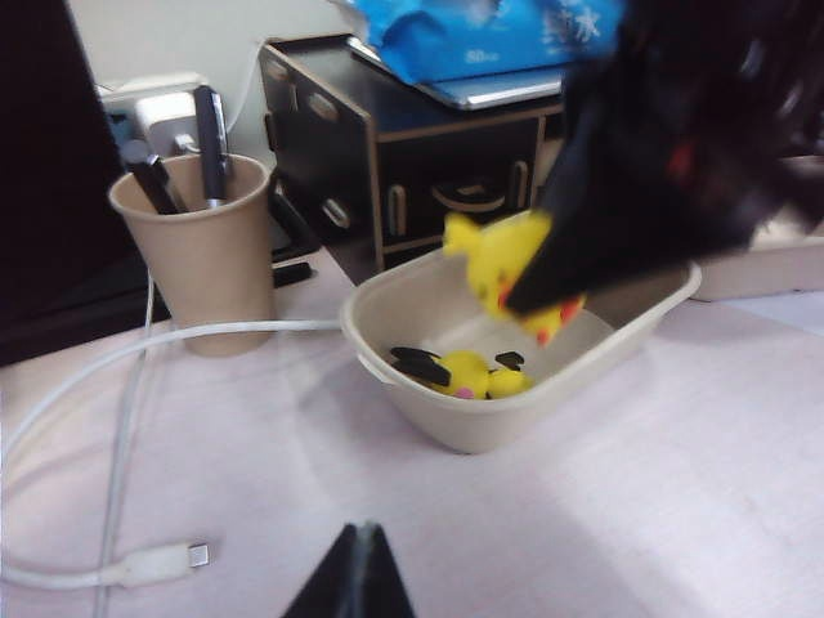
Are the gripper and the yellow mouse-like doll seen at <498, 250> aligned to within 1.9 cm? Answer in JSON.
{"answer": false}

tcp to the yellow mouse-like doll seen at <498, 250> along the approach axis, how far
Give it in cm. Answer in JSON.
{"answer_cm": 14.4}

